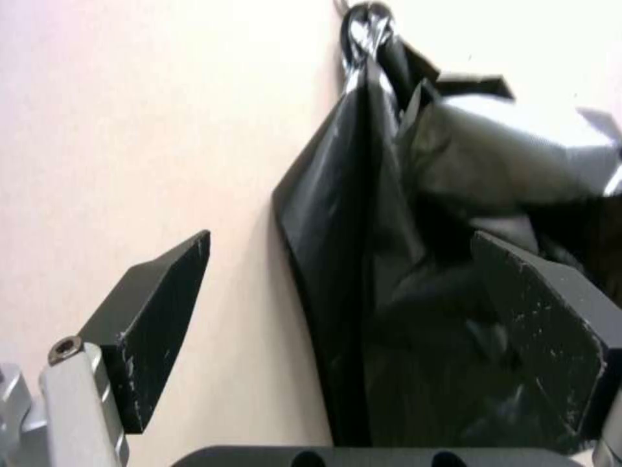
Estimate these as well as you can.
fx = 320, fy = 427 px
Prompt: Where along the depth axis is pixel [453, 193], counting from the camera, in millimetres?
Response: 224 millimetres, roughly.

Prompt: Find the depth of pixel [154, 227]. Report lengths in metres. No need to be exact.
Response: 0.25 metres from the camera.

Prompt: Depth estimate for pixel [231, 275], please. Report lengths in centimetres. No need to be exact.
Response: It's roughly 28 centimetres from the lens.

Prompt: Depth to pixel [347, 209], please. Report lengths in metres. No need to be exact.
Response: Roughly 0.28 metres from the viewpoint.

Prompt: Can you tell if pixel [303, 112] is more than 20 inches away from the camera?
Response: no

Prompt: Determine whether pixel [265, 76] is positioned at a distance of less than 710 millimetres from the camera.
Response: yes

